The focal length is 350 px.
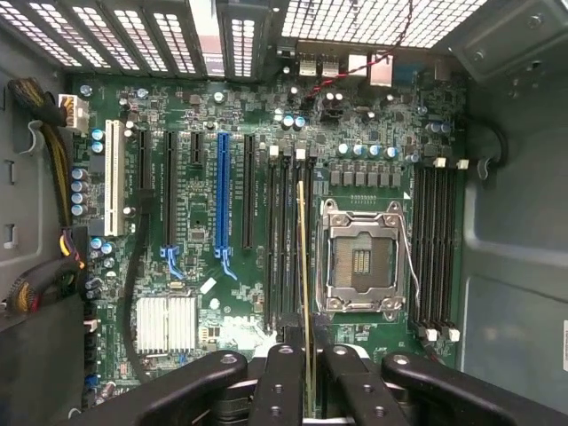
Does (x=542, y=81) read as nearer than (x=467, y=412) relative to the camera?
No

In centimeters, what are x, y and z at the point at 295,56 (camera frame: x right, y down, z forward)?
(0.9, -12.2, 26.3)

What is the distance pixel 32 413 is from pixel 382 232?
0.261m

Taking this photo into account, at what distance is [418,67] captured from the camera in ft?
0.935

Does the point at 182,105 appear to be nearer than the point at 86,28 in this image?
No

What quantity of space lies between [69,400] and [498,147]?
359 millimetres

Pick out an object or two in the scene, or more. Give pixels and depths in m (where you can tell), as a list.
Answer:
- empty silver CPU socket (360, 263): 0.295 m
- ram (305, 266)
- motherboard (194, 222): 0.280 m

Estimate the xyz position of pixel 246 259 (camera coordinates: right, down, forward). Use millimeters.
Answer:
(-30, 34, 286)

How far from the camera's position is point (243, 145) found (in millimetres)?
282

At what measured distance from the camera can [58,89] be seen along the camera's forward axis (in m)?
0.258

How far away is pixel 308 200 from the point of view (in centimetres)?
28.7

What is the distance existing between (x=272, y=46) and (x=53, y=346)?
24.9 cm

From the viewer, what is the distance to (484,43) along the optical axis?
0.220 metres

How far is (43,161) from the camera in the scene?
24.3cm

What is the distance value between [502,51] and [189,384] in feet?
0.823

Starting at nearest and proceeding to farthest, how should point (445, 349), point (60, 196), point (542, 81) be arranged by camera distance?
point (542, 81) < point (60, 196) < point (445, 349)

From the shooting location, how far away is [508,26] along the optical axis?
0.648 ft

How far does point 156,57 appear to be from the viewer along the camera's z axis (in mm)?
236
